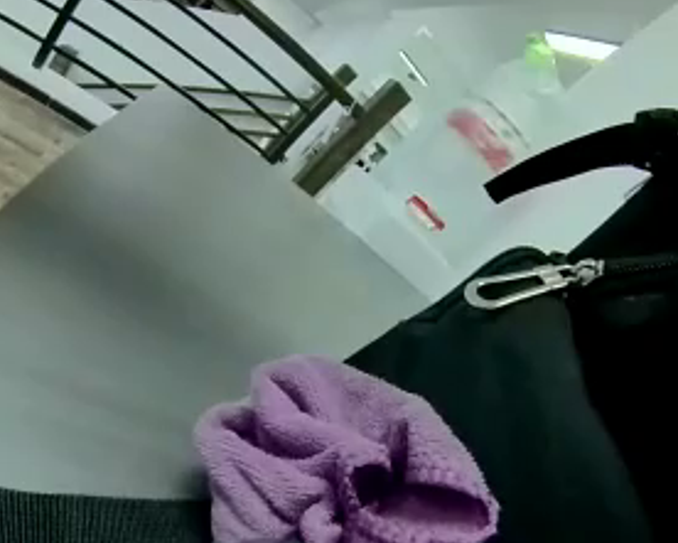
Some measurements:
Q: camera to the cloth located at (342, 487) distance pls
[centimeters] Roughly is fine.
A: 9 cm or so.
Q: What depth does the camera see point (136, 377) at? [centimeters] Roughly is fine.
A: It's 14 cm away.
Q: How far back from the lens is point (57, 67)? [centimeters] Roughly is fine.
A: The depth is 182 cm.
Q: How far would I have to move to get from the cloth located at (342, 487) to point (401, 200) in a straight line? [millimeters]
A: 848 mm or so.
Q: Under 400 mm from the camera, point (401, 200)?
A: no
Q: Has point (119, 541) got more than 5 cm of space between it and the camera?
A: yes
